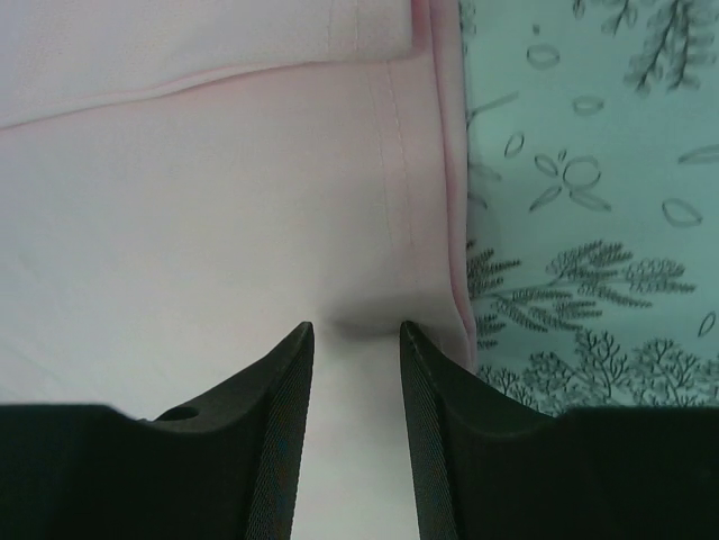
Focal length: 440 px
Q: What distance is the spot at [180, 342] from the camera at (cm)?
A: 20.6
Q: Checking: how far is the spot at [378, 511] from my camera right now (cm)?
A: 20.7
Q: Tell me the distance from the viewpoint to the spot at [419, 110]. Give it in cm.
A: 11.6
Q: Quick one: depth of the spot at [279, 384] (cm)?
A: 9.2
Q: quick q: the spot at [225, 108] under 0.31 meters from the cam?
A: yes
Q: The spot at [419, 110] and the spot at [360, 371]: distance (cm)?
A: 9.8
